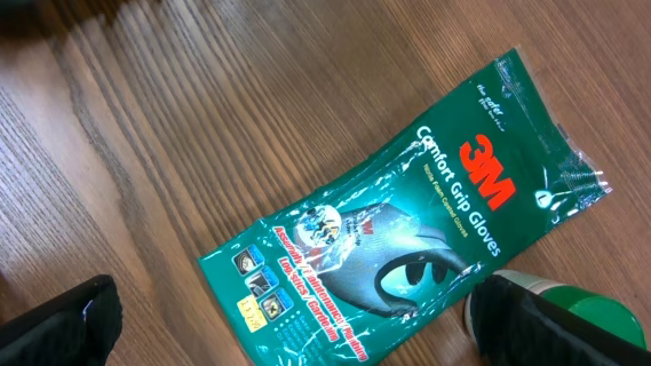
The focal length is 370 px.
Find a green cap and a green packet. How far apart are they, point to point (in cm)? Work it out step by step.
Green cap: pixel (593, 307), depth ≈ 21.5 cm
Green packet: pixel (343, 271), depth ≈ 25.9 cm
Gap in the image plane ≈ 14.1 cm
Depth gap = 25.9 − 21.5 = 4.4 cm
Total distance = √(gap in the image plane² + depth gap²) = √(14.1² + 4.4²) = 14.8 cm
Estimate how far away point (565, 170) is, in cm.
28.9
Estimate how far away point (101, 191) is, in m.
0.253
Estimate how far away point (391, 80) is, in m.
0.297
